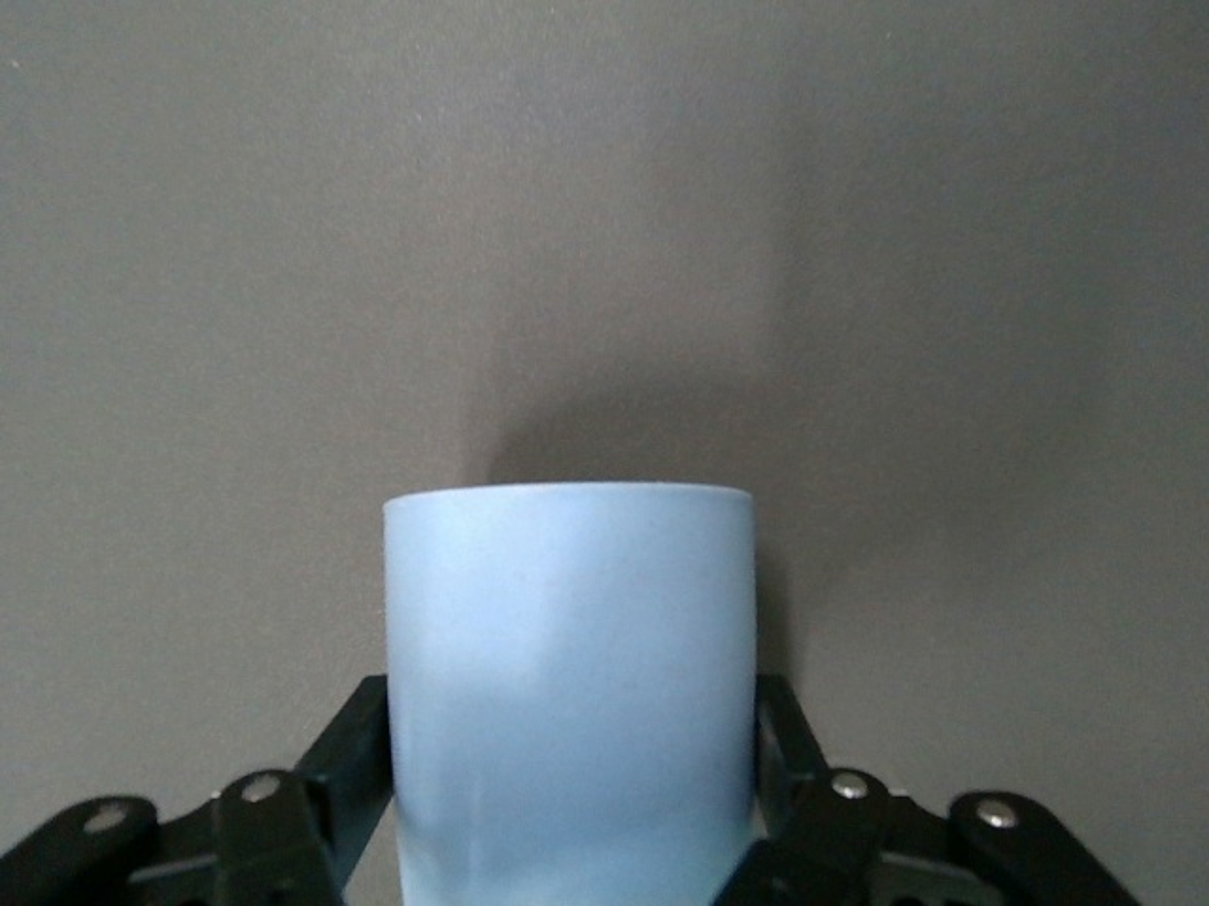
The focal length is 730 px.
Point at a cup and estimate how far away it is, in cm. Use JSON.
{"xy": [573, 621], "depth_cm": 11.3}
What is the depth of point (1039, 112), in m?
0.182
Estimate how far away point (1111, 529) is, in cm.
18.3
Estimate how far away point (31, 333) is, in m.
0.195
